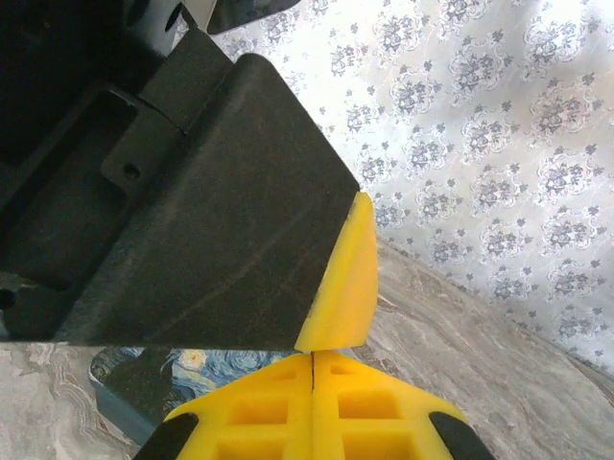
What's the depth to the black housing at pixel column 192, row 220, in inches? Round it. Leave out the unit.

2

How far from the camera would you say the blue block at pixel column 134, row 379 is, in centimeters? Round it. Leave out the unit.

30

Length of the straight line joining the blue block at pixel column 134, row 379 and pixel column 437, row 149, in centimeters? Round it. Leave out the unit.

49

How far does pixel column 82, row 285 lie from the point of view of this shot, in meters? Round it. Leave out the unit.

0.06

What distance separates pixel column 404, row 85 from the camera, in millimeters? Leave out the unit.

537

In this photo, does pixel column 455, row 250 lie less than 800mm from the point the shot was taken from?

yes

